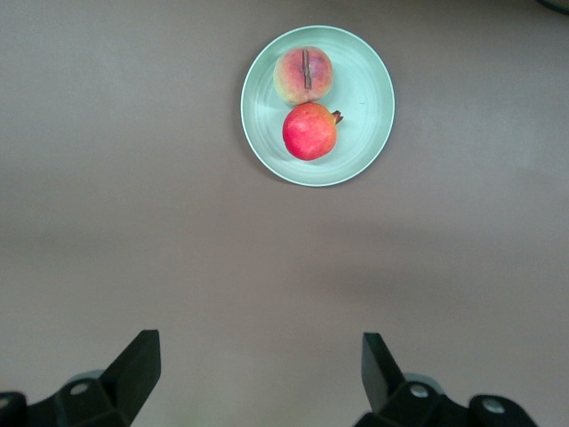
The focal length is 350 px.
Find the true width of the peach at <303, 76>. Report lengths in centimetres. 7.7 centimetres.
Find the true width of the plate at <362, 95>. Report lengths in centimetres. 22.4 centimetres.
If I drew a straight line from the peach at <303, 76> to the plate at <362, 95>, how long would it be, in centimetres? 11.8 centimetres.
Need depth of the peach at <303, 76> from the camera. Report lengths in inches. 17.6 inches.
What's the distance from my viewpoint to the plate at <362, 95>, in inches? 20.5 inches.
